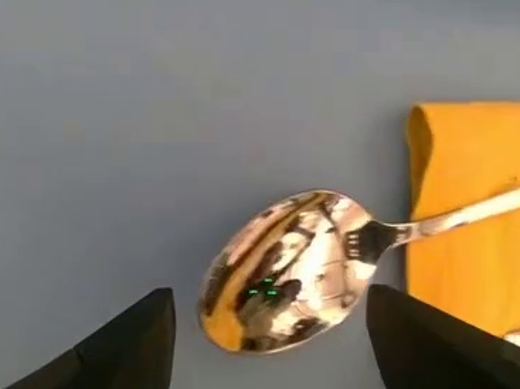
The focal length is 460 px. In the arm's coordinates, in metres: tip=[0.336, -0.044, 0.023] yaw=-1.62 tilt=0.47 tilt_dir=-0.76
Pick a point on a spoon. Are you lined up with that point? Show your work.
Spoon: at (292, 270)
Spot straight below the gripper: (247, 292)
Error right in the picture ≈ 0.013 m
Error up in the picture ≈ 0.006 m
Picture right, in the arm's axes = (cos(yaw), sin(yaw)) = (cos(-1.62), sin(-1.62)) = (-0.049, -0.999)
Picture up, in the arm's axes = (-sin(yaw), cos(yaw)) = (0.999, -0.049)
Move = error right × picture right + error up × picture up = 0.013 × (-0.049, -0.999) + 0.006 × (0.999, -0.049) = (0.005, -0.013) m
Target = tip + move = (0.336, -0.044) + (0.005, -0.013) = (0.341, -0.057) m
Distance to move = √(0.005² + (-0.013)²) = 0.014 m
Lined up (within 0.02 m)? 0.014 < 0.02, so yes
